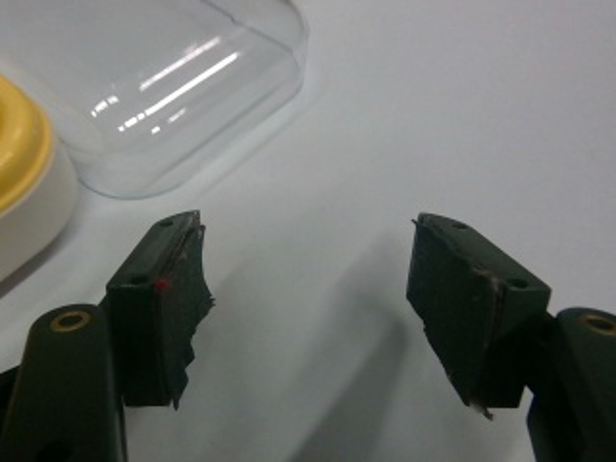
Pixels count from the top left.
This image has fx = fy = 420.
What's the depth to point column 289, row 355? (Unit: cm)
About 13.2cm.
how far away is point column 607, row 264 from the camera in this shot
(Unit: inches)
About 6.3in.
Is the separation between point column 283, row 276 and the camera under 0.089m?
No.
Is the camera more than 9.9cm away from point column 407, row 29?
Yes.
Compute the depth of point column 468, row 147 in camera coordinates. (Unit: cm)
About 18.2cm.
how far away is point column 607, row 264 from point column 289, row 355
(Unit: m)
About 0.120m.
